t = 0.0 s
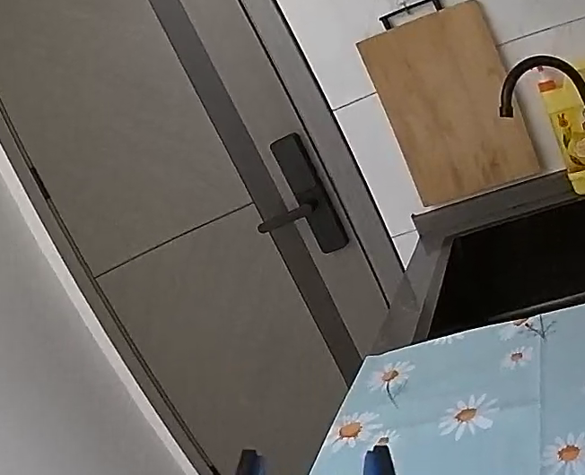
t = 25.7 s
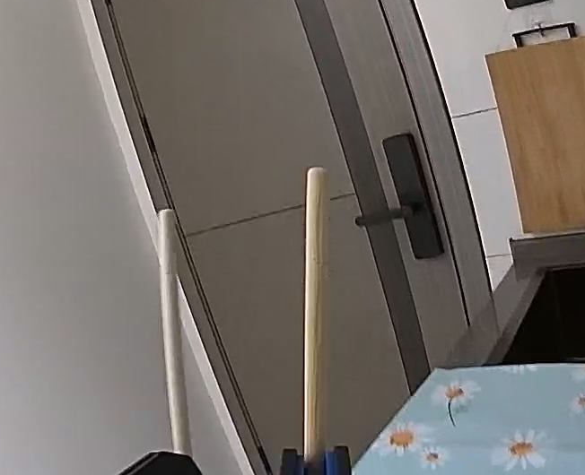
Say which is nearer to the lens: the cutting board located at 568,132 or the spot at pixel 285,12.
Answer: the cutting board located at 568,132
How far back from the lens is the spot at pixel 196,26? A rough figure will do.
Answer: 138 centimetres
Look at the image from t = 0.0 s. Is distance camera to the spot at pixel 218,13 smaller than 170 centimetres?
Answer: yes
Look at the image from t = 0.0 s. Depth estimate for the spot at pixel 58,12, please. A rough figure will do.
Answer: 127 centimetres
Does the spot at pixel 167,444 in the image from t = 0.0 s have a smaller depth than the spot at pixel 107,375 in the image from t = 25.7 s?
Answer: no
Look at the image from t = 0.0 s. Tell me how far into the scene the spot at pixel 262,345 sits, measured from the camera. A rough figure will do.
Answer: 145 centimetres
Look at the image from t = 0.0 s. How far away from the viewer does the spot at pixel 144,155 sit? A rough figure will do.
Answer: 135 centimetres
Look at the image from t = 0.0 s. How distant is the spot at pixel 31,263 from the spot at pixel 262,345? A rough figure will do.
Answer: 73 centimetres
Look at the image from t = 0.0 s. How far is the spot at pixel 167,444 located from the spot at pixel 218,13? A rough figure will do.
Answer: 132 centimetres
